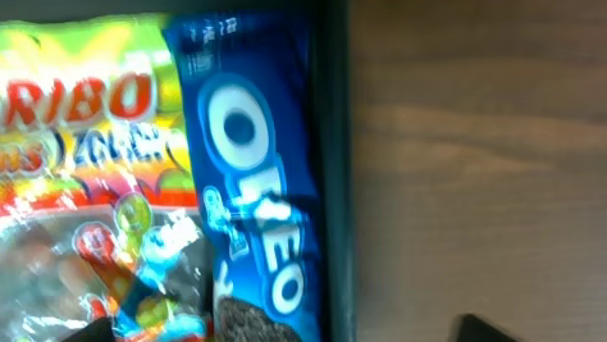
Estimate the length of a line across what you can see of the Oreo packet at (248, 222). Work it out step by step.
Physical size ≈ 4.4 cm
Edge pixels: (203, 227), (318, 216)
Apparent size = sqrt((318 - 203)^2 + (227 - 216)^2) = 116 px
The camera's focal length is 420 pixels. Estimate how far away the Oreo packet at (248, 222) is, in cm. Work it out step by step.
Distance = focal length * physical size / apparent size = 420 * 4.4 / 116 = 15.9 cm
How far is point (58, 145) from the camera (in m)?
0.169
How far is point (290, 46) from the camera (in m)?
0.148
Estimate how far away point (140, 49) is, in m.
0.162
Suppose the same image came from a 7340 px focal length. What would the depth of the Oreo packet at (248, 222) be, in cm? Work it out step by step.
Distance = focal length * physical size / apparent size = 7340 * 4.4 / 116 = 278.4 cm
